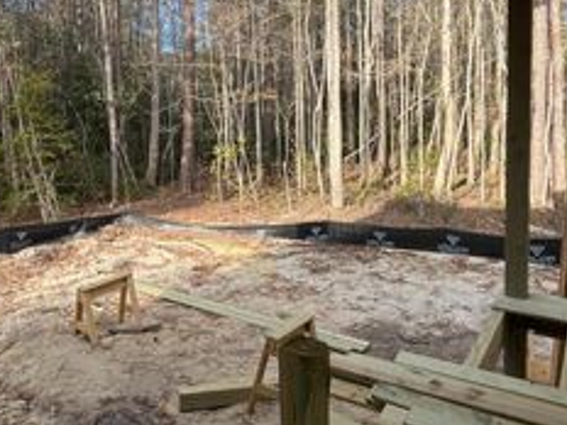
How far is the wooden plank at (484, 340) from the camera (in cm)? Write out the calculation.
Edges: (502, 313), (475, 368)
Physical size ≈ 30.1 cm
Size in pixels = sqrt((502 - 475)^2 + (368 - 313)^2) = 61 px
Focal length ≈ 520 px
Depth = focal length * physical size / size in pixels = 520 * 30.1 / 61 = 256.6 cm
